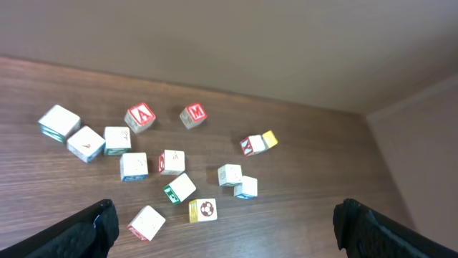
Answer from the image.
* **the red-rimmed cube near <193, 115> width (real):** 4.1 cm
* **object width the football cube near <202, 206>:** 3.9 cm
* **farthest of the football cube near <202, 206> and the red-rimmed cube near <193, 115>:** the red-rimmed cube
